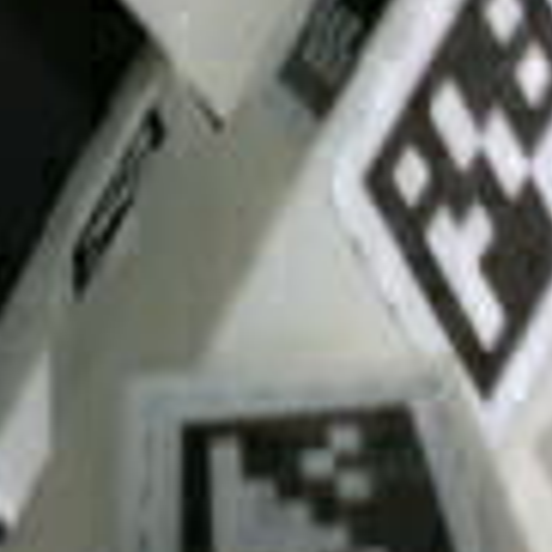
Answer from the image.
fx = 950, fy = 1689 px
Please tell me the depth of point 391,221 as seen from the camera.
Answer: 0.101 metres.
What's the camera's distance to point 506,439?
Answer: 0.107 metres.
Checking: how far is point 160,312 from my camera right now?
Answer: 0.112 metres.
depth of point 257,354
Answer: 0.100 metres.
